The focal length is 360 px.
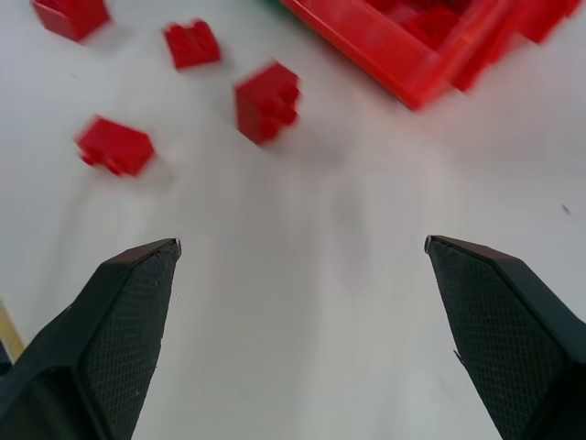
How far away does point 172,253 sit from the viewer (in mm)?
97

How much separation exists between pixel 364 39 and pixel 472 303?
7.23 inches

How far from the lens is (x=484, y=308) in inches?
2.96

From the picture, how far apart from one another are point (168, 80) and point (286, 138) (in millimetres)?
92

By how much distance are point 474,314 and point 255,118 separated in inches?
6.14

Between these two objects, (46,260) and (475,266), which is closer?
(475,266)

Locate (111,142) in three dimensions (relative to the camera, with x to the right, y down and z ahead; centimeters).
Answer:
(-9.3, -4.0, 18.8)

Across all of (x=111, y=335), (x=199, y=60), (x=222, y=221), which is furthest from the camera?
(x=199, y=60)

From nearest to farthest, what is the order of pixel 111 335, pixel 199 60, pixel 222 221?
1. pixel 111 335
2. pixel 222 221
3. pixel 199 60

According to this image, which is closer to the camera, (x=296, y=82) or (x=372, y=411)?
(x=372, y=411)

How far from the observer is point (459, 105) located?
0.242 m

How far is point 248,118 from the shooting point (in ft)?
0.675

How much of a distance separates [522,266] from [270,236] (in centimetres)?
12.8

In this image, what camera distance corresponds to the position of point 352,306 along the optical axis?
17.2cm

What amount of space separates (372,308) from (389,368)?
2.7cm

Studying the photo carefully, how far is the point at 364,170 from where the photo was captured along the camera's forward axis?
8.37 inches

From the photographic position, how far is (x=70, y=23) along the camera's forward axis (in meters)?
0.237

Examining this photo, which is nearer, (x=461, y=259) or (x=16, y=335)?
(x=461, y=259)

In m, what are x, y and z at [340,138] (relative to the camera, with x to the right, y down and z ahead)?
(0.032, -0.049, 0.223)

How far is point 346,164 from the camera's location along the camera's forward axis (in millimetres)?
214

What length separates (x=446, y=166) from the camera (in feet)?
0.712

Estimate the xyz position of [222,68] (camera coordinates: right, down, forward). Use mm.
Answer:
(-45, -103, 249)

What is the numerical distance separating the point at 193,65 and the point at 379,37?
4.82 inches
